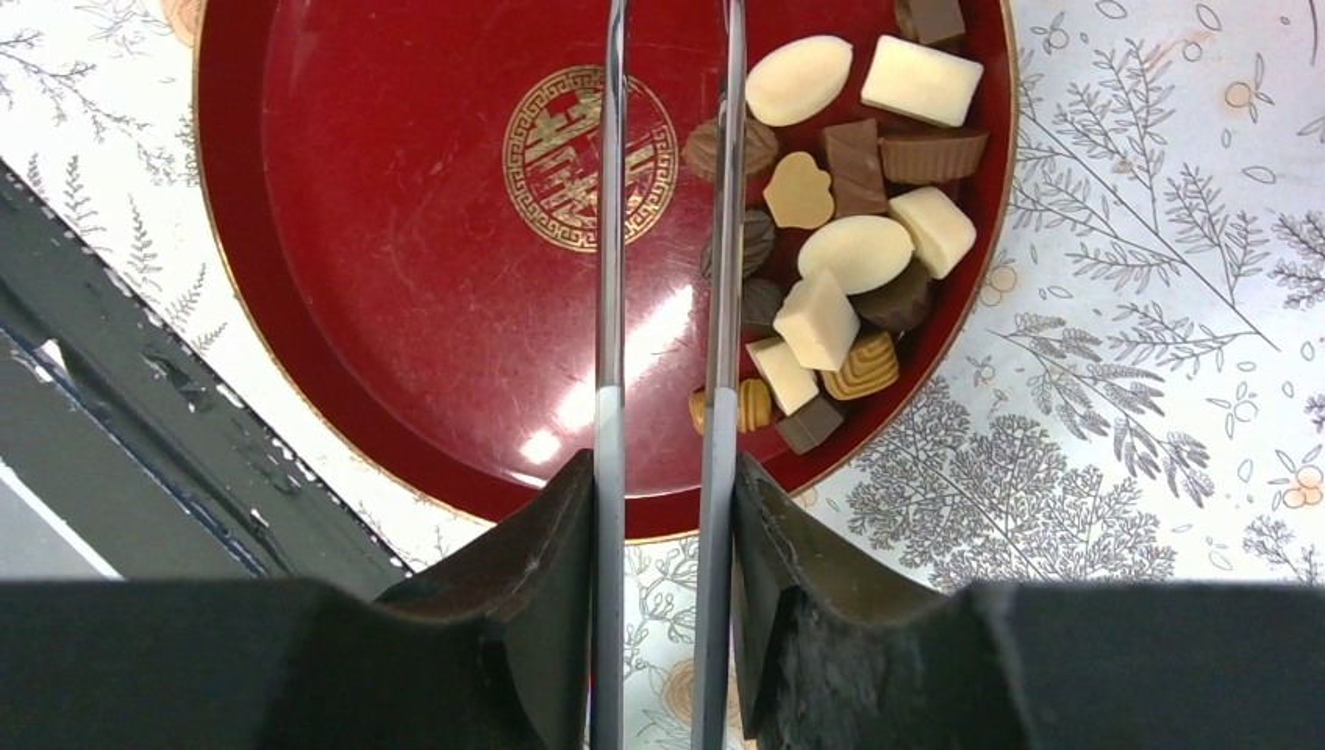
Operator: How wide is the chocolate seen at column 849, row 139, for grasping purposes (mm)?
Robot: approx. 18 mm
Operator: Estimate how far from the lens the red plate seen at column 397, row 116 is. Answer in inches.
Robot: approx. 10.7 in
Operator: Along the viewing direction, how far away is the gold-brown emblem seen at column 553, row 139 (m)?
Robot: approx. 0.265 m
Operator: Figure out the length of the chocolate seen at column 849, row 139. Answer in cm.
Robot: approx. 3.2 cm
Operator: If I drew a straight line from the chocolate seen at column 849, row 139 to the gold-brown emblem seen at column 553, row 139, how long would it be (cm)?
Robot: approx. 11.2 cm
